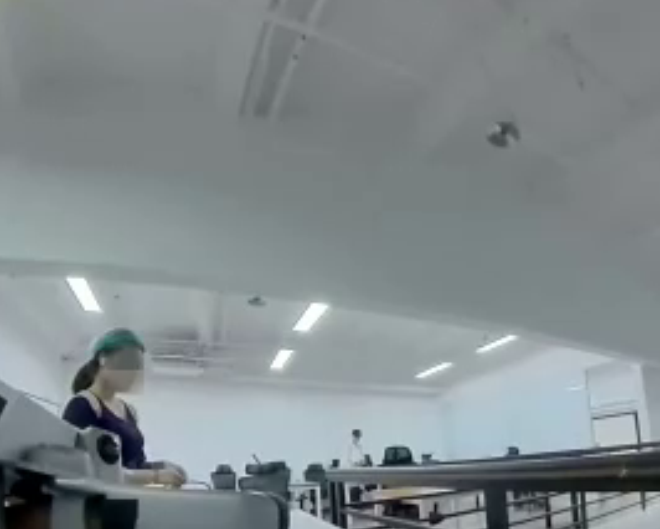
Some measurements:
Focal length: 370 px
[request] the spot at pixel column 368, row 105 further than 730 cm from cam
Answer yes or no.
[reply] no
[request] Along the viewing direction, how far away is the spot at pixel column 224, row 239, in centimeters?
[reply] 275.7 cm
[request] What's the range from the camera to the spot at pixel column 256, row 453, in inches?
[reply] 264.2 in
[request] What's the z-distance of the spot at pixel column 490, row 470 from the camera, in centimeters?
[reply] 87.4 cm
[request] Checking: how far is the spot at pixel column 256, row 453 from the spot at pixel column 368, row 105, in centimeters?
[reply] 610.2 cm
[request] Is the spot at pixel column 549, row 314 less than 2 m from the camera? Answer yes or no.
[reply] no
